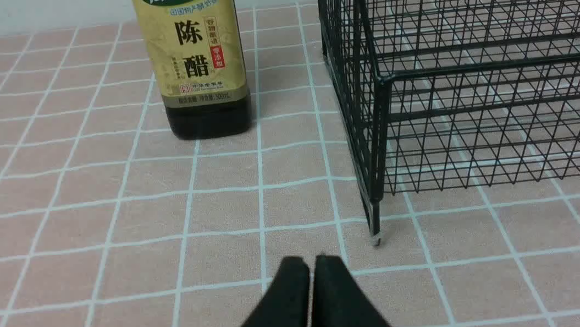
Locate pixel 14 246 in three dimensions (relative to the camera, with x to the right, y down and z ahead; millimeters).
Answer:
(-166, 50, 305)

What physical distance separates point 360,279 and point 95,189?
7.54 inches

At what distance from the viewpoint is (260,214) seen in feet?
1.023

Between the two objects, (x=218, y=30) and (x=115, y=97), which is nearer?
(x=218, y=30)

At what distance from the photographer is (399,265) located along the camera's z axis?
27.3cm

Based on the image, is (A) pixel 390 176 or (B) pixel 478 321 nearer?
(B) pixel 478 321

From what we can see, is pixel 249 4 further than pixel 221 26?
Yes

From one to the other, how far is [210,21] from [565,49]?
324mm

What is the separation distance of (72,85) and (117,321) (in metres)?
0.274

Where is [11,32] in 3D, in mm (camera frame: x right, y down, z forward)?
(-307, -144, 559)

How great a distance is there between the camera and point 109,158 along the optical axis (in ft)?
1.210

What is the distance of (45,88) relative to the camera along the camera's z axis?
0.456 m

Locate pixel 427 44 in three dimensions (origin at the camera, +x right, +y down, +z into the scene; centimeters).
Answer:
(12.7, -10.9, 45.7)

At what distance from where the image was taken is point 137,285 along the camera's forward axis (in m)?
0.276

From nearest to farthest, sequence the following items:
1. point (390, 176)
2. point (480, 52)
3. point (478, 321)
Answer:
1. point (478, 321)
2. point (390, 176)
3. point (480, 52)

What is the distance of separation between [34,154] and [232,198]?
0.164 m

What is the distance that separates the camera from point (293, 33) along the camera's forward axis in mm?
508

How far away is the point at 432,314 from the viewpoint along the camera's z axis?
0.814 ft

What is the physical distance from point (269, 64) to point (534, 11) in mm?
278

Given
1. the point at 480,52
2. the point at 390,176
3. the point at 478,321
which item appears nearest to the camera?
the point at 478,321

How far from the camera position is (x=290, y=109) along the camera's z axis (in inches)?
15.80

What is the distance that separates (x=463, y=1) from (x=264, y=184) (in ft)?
1.119

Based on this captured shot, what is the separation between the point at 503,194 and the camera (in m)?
0.309
